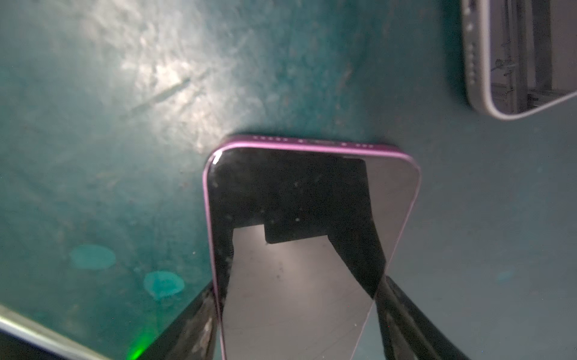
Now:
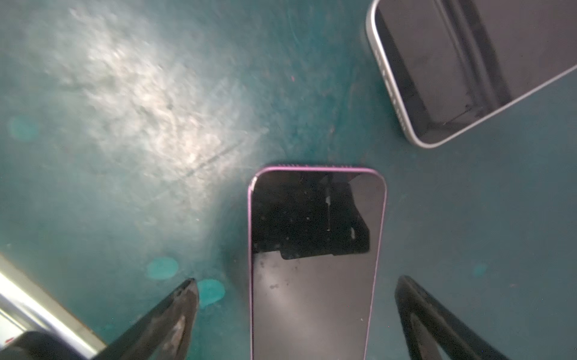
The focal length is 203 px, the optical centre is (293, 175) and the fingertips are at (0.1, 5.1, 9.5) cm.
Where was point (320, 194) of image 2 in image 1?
[318, 187]
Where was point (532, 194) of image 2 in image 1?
out of view
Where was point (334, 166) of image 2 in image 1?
[345, 145]
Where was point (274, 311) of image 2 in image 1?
[248, 307]
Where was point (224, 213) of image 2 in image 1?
[172, 194]
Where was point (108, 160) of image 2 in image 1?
out of view
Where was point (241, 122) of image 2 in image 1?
[185, 43]
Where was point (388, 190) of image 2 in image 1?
[422, 183]
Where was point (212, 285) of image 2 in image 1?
[167, 278]
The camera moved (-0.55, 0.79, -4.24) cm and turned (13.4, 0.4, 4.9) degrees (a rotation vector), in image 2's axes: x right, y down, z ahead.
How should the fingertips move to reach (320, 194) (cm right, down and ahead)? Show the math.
Match in image 1: (318, 187)
Lens distortion: small
Without the rotation = (318, 187) rotated by (-13.4, -0.4, -4.9) degrees = (321, 234)
Shift in y = 234 − 194 = 40 px
Pixels from centre = 234 − 175 = 59 px
Depth = (focal length × move down − pixels from centre × move ahead) / shift = (203 × 0.79 − 59 × (-4.24)) / 40 = (160.37 − (-250.16)) / 40 = 410.53 / 40 = 10.3 cm
Right of the camera = (x − centre x) × depth / focal length = (320 − 293) × 10.3 / 203 = 1.4 cm
Down from the camera = (y − centre y) × depth / focal length = (194 − 175) × 10.3 / 203 = 1.0 cm
From the fingertips = (right, down, depth) − fingertips = (1.4, 1.0, 10.3) − (0.1, 5.1, 9.5) = (1.3, -4.1, 0.8) cm
Between the fingers? no
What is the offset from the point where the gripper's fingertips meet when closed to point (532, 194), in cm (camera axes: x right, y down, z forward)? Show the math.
Match in image 1: out of view, so can't triangulate
Depth ≈ 12.7 cm
Right of the camera = (x − centre x) × depth / focal length = (532 − 293) × 12.7 / 203 = 15.0 cm
Down from the camera = (y − centre y) × depth / focal length = (194 − 175) × 12.7 / 203 = 1.2 cm
From the fingertips = (right, down, depth) − fingertips = (15.0, 1.2, 12.7) − (0.1, 5.1, 9.5) = (14.9, -3.9, 3.2) cm
Between the fingers? no
